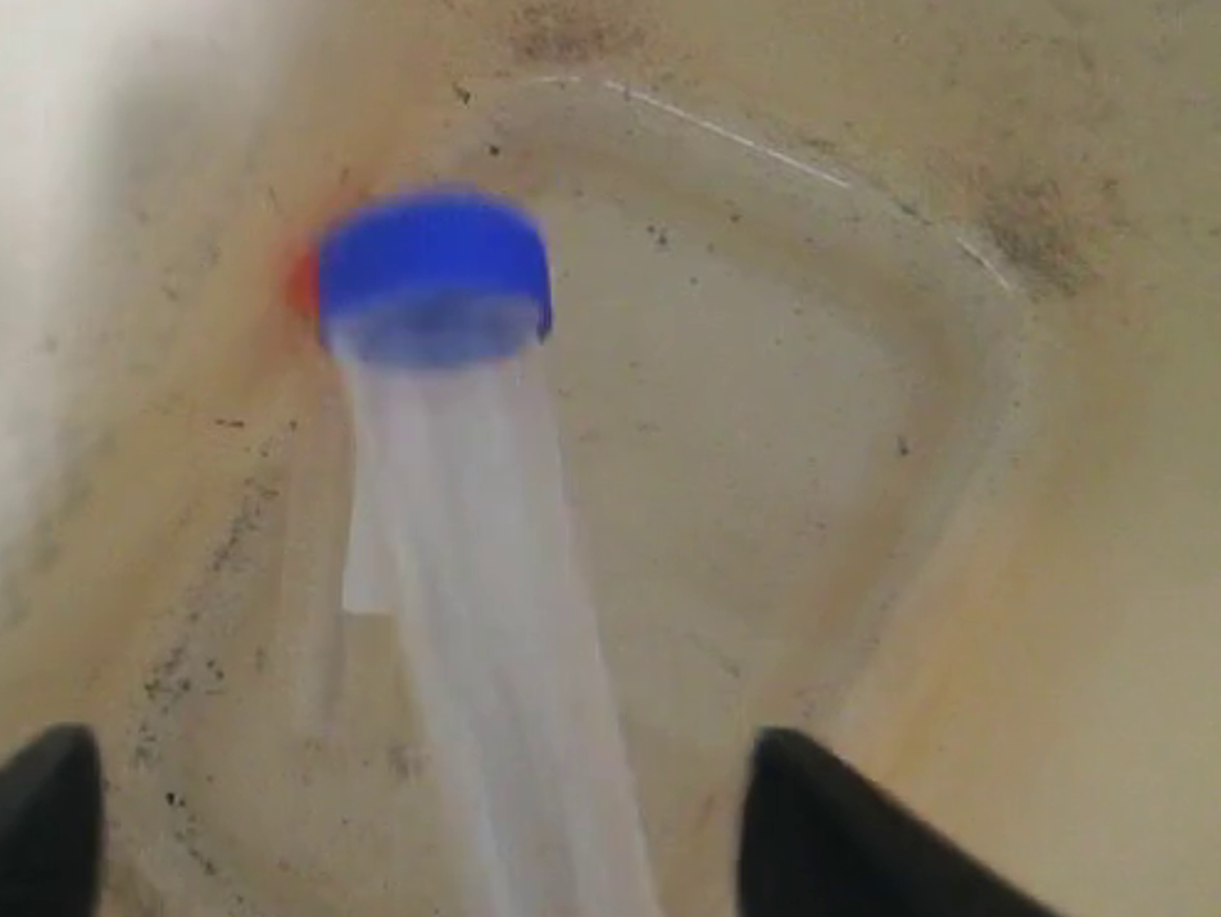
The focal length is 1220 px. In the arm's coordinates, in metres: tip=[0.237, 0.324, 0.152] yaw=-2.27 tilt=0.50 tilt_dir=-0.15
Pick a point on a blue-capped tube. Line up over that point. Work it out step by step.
Blue-capped tube: pixel (488, 695)
Going straight down, the gripper lands at: (612, 683)
Offset right in the image ≈ -0.027 m
Offset up in the image ≈ -0.003 m
Image right, in the arm's axes = (cos(yaw), sin(yaw)) = (cos(-2.27), sin(-2.27)) = (-0.644, -0.765)
Image up, in the arm's axes = (-sin(yaw), cos(yaw)) = (0.765, -0.644)
Move = offset right * image right + offset up * image up = -0.027 * (-0.644, -0.765) + (-0.003) * (0.765, -0.644) = (0.015, 0.023) m
Target = tip + move = (0.237, 0.324) + (0.015, 0.023) = (0.252, 0.347) m
Length of the move = sqrt(0.015^2 + 0.023^2) = 0.027 m
Lined up before moving (within 0.02 m)? 0.027 >= 0.02, so no
